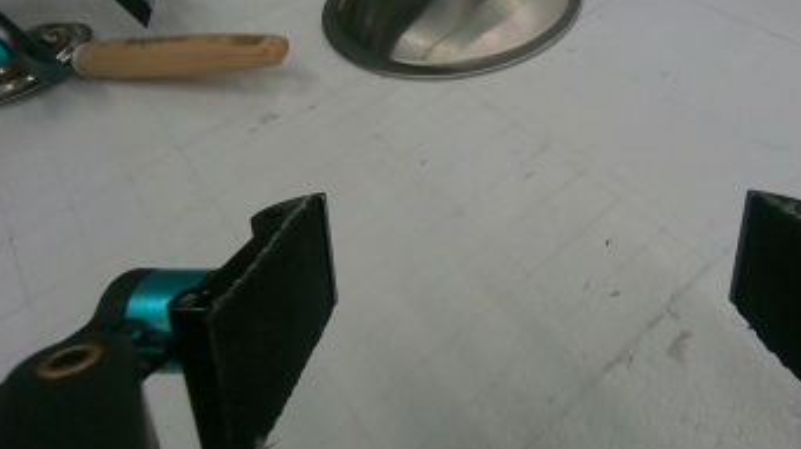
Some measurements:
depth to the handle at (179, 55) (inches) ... 9.6
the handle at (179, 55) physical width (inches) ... 0.7
